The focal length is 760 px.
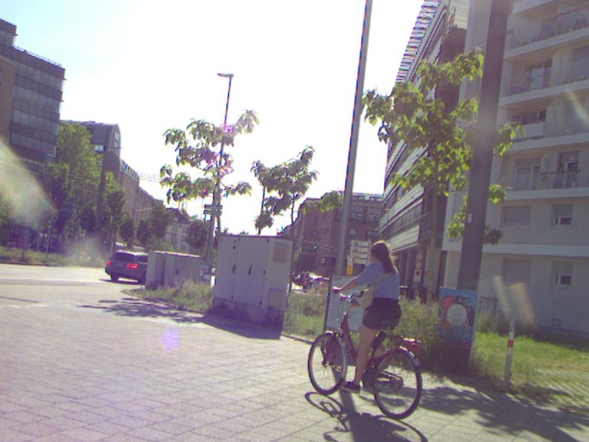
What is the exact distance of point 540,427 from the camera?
26.8 feet

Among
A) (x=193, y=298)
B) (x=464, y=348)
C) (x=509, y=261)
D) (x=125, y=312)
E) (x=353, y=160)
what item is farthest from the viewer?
(x=509, y=261)

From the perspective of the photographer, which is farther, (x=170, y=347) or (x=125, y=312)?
(x=125, y=312)

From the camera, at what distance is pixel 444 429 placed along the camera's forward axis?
7.34 meters

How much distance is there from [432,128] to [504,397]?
666cm

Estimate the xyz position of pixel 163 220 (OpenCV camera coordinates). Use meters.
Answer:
(-11.91, -0.11, 67.94)

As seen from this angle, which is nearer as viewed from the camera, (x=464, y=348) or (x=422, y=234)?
(x=464, y=348)

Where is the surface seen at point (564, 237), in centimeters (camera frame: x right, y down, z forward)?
(1421, 95, 4363)

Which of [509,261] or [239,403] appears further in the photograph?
[509,261]

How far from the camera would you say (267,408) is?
23.8 feet

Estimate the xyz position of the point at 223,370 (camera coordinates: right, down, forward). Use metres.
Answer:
(-0.89, 1.78, 9.28)

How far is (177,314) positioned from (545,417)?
9575 mm

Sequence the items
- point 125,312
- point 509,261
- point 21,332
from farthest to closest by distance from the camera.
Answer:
point 509,261, point 125,312, point 21,332

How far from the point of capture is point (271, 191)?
3281cm

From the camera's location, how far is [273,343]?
43.9 feet

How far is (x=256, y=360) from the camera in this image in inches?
418

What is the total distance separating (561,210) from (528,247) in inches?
107

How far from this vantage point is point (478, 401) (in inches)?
364

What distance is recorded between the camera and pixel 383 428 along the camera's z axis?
699cm

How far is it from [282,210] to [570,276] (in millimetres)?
19870

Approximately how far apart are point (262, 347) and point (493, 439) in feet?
18.7

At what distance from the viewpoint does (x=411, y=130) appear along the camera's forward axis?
51.6ft

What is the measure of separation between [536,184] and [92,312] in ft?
114
